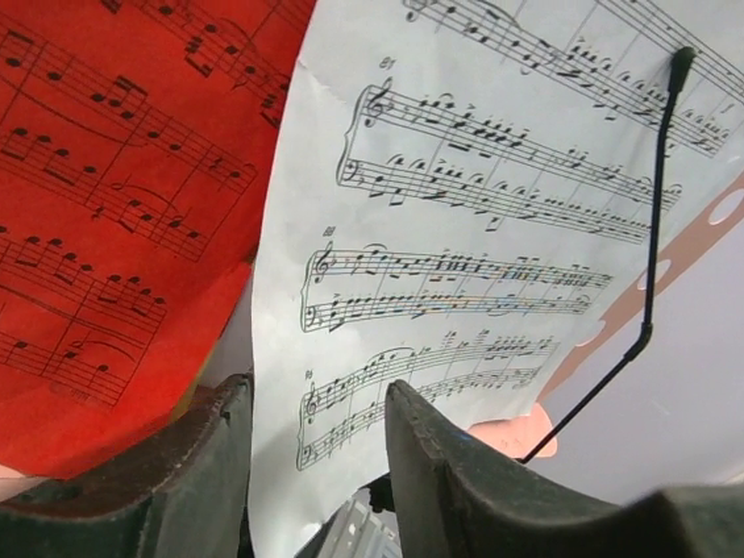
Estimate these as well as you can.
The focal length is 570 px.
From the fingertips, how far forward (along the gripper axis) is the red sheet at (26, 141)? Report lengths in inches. 0.7
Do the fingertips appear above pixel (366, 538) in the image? yes
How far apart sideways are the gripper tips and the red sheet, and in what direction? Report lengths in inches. left by 2.3
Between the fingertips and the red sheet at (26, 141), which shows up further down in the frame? the fingertips
